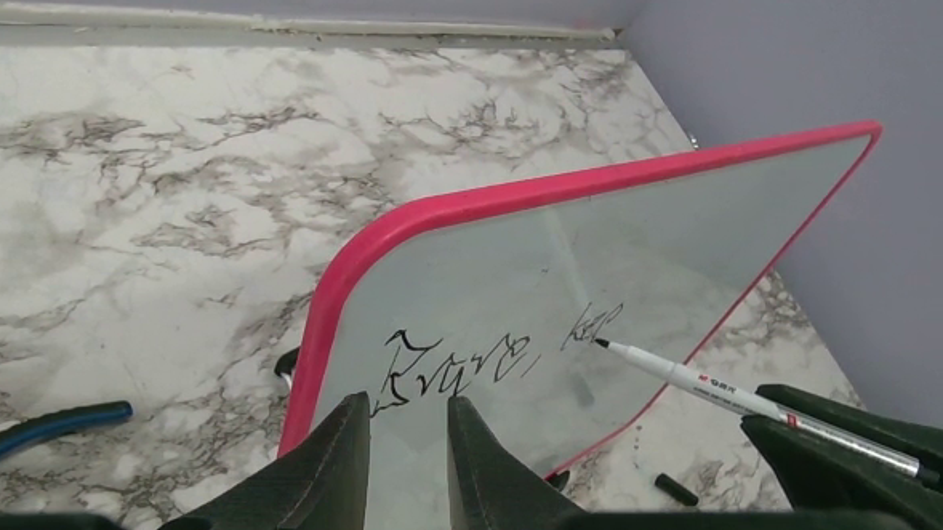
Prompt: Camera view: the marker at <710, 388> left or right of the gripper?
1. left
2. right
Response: 2.

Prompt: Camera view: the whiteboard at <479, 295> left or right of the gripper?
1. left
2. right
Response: 2.

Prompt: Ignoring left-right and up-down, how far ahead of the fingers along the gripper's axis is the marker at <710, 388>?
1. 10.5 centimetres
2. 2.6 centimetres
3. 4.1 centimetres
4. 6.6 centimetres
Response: 4.

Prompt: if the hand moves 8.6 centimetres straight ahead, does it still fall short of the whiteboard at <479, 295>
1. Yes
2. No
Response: 2.

